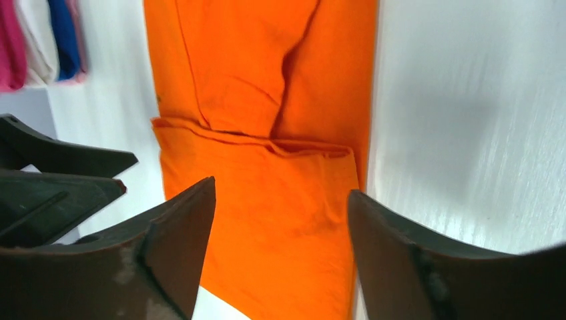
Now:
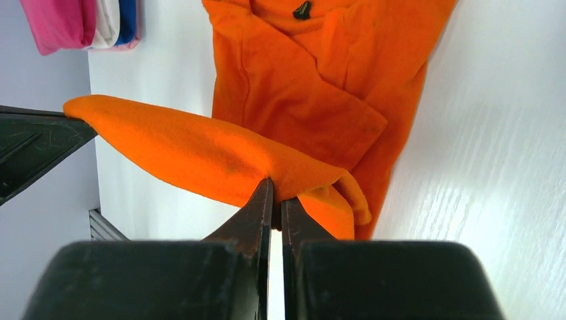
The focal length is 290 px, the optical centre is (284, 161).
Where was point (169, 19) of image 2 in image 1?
[109, 48]
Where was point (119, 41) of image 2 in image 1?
[62, 77]
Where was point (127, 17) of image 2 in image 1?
[66, 50]
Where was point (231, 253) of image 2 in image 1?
on the gripper
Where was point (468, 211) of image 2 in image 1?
hidden
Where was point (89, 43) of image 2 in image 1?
[21, 86]
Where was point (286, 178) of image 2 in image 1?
moved
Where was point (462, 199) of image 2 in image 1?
hidden
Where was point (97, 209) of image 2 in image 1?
hidden
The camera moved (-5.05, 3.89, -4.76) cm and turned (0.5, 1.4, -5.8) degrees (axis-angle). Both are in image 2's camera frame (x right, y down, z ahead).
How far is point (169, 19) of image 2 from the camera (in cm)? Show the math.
In image 1: (109, 48)
Lens distortion: small
Without the rotation = (109, 48) rotated by (-0.5, -1.4, 5.8) degrees = (112, 32)
Disparity in x = 112 - 169 = -57 px
Pixels from centre = 112 - 284 = -172 px
Depth = (focal length * move right - pixels from centre * move ahead) / disparity = (290 * (-5.05) - (-172) * (-4.76)) / (-57) = (-1464.5 - 818.72) / (-57) = -2283.22 / (-57) = 40.1 cm
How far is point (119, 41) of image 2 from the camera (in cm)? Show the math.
In image 1: (62, 77)
Lens distortion: small
Without the rotation = (62, 77) rotated by (-0.5, -1.4, 5.8) degrees = (61, 55)
Disparity in x = 61 - 119 = -58 px
Pixels from centre = 61 - 284 = -223 px
Depth = (focal length * move right - pixels from centre * move ahead) / disparity = (290 * (-5.05) - (-223) * (-4.76)) / (-58) = (-1464.5 - 1061.48) / (-58) = -2525.98 / (-58) = 43.6 cm
